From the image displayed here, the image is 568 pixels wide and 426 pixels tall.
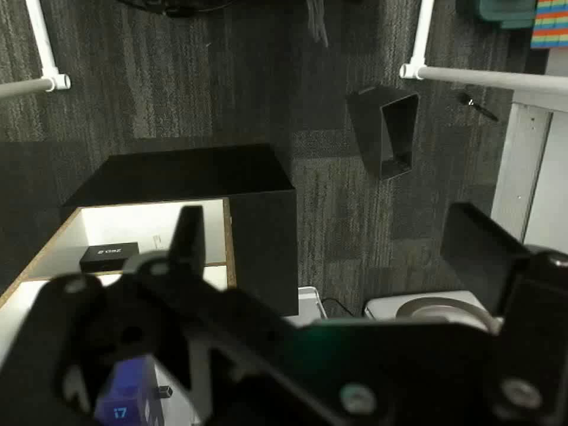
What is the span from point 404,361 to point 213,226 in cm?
82.5

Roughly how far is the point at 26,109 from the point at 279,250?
86.6cm

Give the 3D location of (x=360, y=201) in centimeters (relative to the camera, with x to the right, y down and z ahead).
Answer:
(25.4, -3.8, 147.0)

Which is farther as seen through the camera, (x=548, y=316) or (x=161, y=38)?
(x=161, y=38)

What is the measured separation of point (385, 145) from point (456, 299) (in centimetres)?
64.2

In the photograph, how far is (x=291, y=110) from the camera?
1331mm

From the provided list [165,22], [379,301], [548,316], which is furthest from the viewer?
[379,301]

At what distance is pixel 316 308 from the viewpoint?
1492mm

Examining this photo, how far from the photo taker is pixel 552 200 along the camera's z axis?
1.496 m

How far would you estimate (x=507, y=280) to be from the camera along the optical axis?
12.1cm

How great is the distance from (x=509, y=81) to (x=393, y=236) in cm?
69.2

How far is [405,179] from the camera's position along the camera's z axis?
1.470 meters

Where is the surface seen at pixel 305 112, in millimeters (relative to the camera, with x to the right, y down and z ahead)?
(65, -309, 1339)

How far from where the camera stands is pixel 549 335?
0.083 metres

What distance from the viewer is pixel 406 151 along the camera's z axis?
1.308 metres

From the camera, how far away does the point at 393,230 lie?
4.997 feet

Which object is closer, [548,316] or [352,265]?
[548,316]

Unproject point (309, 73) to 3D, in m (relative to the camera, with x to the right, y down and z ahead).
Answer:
(0.074, -0.415, 1.301)

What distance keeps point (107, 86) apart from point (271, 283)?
752 millimetres

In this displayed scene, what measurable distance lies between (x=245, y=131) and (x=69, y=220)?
2.166ft

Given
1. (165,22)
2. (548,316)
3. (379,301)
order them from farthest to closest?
1. (379,301)
2. (165,22)
3. (548,316)

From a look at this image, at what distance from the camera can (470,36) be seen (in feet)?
4.410
